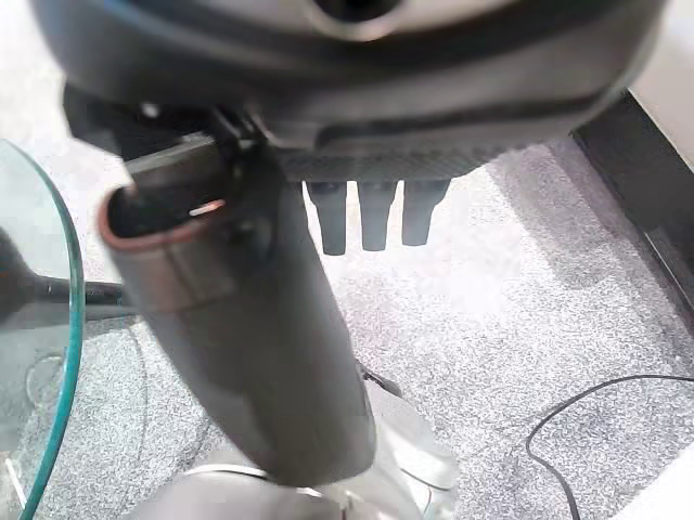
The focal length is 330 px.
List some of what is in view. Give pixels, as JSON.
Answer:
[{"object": "glass table", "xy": [66, 293]}]

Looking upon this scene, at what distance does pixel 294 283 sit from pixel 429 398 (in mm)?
542

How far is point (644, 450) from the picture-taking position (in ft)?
1.712

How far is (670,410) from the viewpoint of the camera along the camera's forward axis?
529 millimetres

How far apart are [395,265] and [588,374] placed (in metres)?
0.364

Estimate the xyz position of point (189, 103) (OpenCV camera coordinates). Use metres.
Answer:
(-0.024, -0.026, 0.051)

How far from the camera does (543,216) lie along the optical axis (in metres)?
0.592

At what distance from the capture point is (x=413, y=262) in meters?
0.586

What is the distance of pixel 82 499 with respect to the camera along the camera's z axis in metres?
0.535

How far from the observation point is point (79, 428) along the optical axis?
560mm

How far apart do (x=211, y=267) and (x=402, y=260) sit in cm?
54.7

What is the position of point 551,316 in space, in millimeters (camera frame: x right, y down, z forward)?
(351, 78, 556)

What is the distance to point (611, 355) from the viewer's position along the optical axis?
54.3cm

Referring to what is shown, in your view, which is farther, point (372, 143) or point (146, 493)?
point (146, 493)

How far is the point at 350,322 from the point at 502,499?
1.203 feet

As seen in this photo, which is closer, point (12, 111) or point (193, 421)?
point (193, 421)

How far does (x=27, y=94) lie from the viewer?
2.430ft

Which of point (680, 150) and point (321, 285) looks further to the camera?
point (680, 150)
